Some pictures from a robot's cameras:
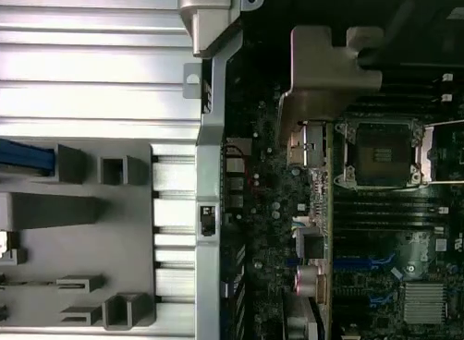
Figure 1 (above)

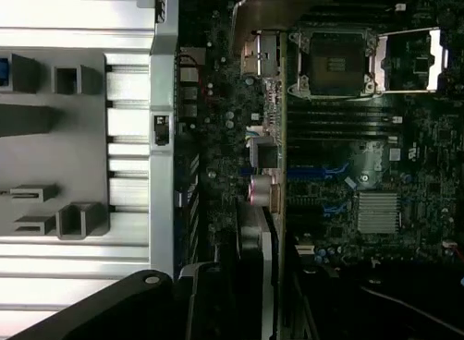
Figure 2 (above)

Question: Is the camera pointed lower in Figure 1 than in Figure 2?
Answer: no

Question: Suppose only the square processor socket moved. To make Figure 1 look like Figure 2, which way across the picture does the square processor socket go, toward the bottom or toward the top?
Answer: toward the top

